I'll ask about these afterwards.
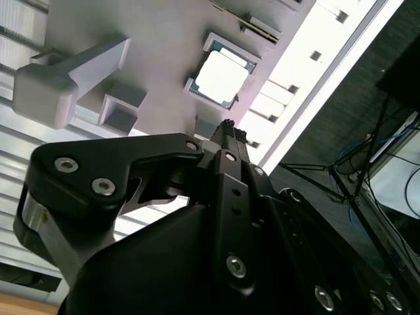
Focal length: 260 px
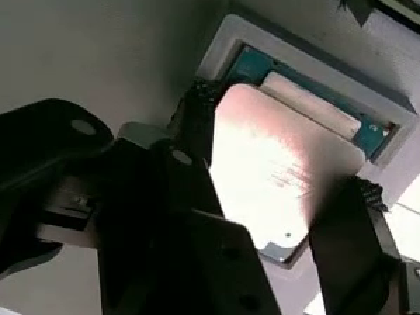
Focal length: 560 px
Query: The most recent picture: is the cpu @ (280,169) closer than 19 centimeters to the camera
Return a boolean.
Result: true
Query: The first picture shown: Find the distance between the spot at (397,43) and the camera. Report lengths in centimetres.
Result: The spot at (397,43) lies at roughly 102.2 centimeters from the camera.
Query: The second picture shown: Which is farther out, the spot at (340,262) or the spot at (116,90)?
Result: Of the two, the spot at (340,262) and the spot at (116,90), the farther is the spot at (116,90).
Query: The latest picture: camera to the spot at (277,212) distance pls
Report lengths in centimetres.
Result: The camera is separated from the spot at (277,212) by 15.5 centimeters.
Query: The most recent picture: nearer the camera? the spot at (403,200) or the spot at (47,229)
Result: When the spot at (403,200) and the spot at (47,229) are compared by distance to the camera, the closer is the spot at (47,229).
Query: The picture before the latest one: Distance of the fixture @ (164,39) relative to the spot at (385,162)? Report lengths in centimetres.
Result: The fixture @ (164,39) lies at a distance from the spot at (385,162) of about 126.3 centimeters.
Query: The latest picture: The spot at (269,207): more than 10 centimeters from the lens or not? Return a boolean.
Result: true
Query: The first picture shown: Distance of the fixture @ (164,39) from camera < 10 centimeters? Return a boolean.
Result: false
